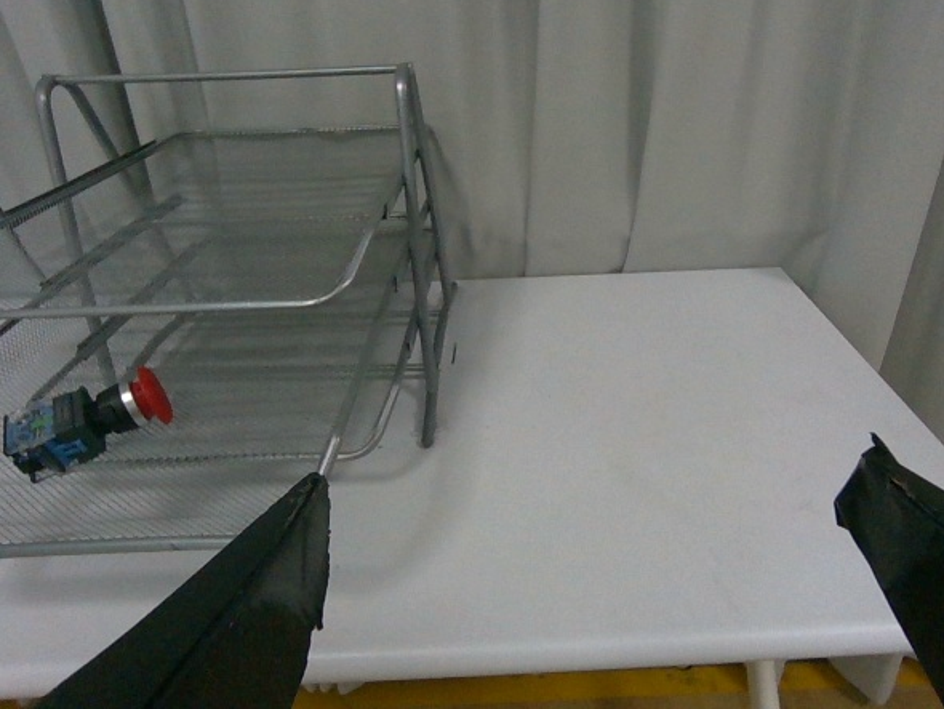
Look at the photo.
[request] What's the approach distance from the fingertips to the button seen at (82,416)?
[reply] About 21.8 cm, forward only.
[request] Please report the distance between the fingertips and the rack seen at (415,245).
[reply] Looks like 42.8 cm.
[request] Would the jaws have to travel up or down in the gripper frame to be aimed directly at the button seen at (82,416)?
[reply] It's down in the gripper's frame.
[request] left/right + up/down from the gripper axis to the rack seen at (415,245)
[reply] Move 8.7 cm left and 12.5 cm down.
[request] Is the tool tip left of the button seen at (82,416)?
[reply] no
